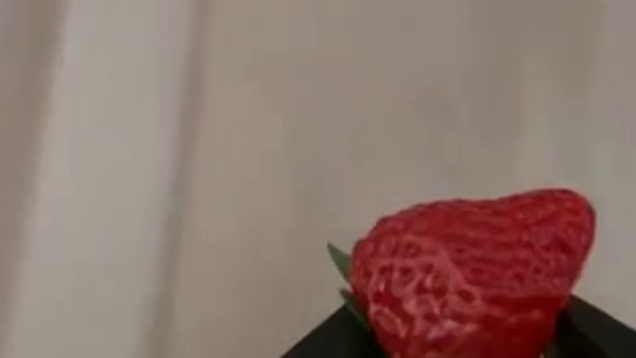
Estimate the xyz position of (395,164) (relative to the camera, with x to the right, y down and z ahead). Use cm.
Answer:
(2.2, -0.4, 18.0)

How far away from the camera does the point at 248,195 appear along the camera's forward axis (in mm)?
187

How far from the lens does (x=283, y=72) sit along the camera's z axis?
0.194 metres

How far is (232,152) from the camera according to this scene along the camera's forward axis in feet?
0.628

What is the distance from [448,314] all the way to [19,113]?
16.8 centimetres

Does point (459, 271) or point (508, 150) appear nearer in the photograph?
point (459, 271)

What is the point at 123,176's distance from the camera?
19.7 centimetres

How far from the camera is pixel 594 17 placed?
0.177 meters

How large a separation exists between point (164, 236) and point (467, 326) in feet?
0.403

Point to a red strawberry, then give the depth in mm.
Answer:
(469,291), 85 mm

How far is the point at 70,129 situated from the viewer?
20.5cm

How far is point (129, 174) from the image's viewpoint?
7.76 inches

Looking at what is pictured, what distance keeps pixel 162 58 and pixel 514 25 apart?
0.336ft

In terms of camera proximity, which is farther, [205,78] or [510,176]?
[205,78]

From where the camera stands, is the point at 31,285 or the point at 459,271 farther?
the point at 31,285

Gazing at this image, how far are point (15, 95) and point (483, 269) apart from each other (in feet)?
0.565

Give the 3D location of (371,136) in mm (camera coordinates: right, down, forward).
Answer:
(15, -12, 183)

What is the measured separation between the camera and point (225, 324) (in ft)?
0.591
